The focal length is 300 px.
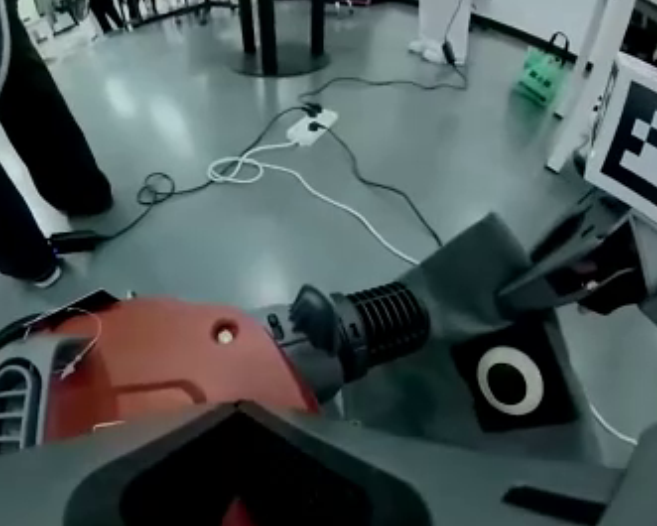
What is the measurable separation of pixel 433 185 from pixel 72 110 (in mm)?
1743

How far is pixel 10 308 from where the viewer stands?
48.1 cm

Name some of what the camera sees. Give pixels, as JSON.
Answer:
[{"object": "black hose socket", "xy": [368, 328]}, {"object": "grey dust bag", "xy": [511, 382]}]

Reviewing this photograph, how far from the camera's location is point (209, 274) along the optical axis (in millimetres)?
639

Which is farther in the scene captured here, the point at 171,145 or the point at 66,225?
the point at 171,145

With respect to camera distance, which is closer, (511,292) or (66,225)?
(511,292)

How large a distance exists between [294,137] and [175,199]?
46.8 centimetres

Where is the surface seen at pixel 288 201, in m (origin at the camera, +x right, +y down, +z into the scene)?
(-0.103, -0.168, 0.805)

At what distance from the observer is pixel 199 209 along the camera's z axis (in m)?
0.751

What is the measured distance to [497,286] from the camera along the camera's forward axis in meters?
0.242

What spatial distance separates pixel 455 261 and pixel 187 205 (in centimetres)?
71.0

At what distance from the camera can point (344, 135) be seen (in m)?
1.038

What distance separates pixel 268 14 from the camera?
1.169m

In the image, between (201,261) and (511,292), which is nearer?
(511,292)

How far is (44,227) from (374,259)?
959mm

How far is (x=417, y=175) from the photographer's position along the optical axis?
942 millimetres

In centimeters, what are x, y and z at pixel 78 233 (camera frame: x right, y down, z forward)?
(-63.7, -7.9, 59.6)

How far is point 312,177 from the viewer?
876 mm
